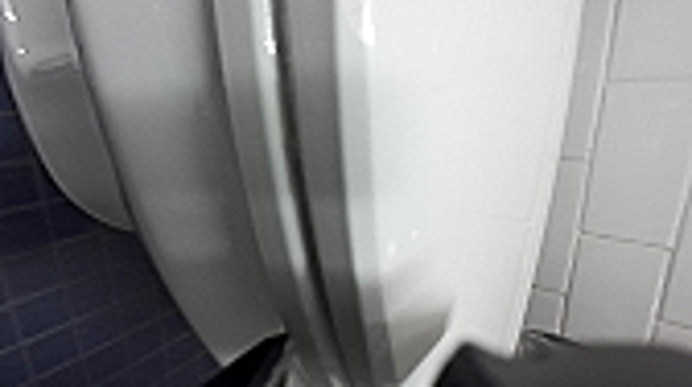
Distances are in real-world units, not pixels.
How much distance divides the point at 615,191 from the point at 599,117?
0.251 feet

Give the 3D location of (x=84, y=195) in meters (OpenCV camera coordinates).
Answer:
(-0.296, -0.009, 0.424)

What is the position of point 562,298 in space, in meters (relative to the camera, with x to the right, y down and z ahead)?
(0.248, 0.107, 0.412)

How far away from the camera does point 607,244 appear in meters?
0.381

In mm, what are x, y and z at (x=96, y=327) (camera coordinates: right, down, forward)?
(-325, 165, 488)

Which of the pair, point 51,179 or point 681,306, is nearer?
point 681,306

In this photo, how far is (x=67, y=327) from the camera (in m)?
0.459

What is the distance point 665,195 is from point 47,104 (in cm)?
62.2

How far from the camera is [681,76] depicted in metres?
0.328

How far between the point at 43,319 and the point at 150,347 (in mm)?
154

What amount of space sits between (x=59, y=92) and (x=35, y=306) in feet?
0.833

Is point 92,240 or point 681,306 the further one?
point 92,240

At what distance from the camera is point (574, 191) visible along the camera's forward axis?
39.2 cm

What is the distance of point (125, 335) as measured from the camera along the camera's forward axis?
519 millimetres

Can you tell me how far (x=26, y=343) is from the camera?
426mm

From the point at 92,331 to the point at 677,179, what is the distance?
685mm

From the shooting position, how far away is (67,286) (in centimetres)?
45.8

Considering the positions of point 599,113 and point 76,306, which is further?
point 76,306

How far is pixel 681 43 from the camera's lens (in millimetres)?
326

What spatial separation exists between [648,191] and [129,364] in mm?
672

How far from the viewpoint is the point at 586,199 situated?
385 millimetres
